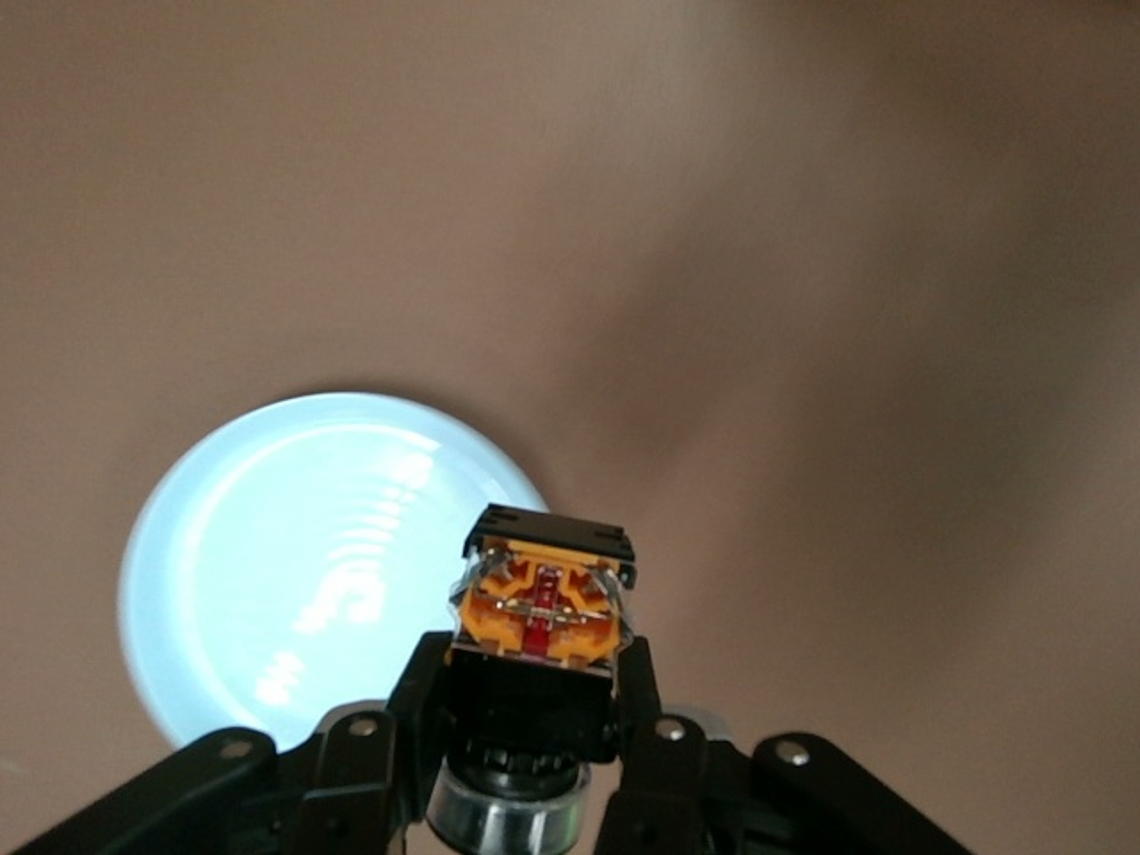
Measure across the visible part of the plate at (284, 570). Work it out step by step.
Real span ≈ 17.5 cm
Opposite edges: (152, 715), (437, 413)
Span in pixels = √((437 − 152)² + (715 − 413)²) = 415 px
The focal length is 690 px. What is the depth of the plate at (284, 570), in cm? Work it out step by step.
Depth = focal length × real span ÷ span in pixels = 690 × 17.5 ÷ 415 = 29.1 cm
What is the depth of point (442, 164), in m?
0.296
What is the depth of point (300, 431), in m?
0.290
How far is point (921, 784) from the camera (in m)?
0.337
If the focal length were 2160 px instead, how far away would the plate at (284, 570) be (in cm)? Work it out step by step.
Depth = focal length × real span ÷ span in pixels = 2160 × 17.5 ÷ 415 = 91.1 cm
